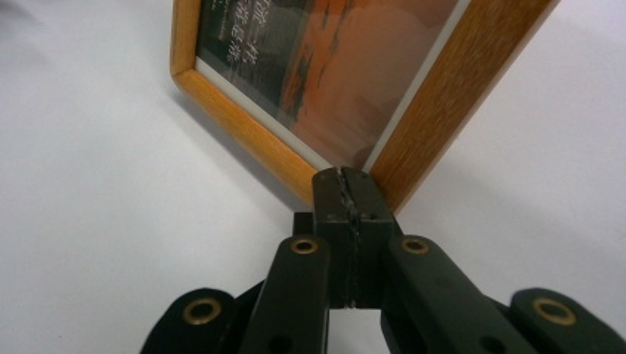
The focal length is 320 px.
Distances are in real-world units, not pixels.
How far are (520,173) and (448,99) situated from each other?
95 mm

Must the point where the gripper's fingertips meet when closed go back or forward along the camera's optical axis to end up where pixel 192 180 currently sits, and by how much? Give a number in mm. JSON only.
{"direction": "forward", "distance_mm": 26}

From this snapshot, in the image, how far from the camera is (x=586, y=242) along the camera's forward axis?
0.126m

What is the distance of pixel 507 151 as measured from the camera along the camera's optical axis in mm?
147

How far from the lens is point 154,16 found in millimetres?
193

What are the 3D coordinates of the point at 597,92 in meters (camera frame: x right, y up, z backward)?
(0.150, 0.044, -0.168)

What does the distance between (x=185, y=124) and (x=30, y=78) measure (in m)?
0.089

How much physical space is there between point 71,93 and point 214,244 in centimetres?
11.4

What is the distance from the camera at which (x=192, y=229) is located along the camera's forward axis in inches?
5.00

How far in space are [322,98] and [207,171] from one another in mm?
70

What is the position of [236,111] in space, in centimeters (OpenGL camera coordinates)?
(-3.2, 2.8, -13.6)

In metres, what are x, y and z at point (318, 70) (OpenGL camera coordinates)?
(0.002, 0.031, -0.094)

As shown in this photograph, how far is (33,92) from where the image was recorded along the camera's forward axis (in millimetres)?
160

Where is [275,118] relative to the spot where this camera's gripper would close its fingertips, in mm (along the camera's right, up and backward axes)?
(-24, 30, -15)

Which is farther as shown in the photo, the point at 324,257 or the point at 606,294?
the point at 606,294

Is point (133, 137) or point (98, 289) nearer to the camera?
point (98, 289)

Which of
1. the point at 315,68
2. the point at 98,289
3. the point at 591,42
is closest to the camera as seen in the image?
the point at 315,68

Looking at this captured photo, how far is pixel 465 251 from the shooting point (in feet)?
0.404

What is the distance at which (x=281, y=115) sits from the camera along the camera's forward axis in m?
0.125

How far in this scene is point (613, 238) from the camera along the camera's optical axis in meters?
0.128

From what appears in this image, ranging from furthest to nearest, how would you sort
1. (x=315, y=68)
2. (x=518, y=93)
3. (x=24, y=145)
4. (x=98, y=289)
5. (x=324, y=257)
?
(x=518, y=93) > (x=24, y=145) > (x=98, y=289) > (x=315, y=68) > (x=324, y=257)

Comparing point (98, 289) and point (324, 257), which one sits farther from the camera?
point (98, 289)

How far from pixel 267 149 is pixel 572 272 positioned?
4.91 inches

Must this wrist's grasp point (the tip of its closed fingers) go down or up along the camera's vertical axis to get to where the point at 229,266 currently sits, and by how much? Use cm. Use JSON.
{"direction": "down", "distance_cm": 2.7}

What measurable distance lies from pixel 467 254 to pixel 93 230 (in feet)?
0.479

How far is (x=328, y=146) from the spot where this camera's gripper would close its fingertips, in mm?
21

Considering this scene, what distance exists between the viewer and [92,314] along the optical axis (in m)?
0.111
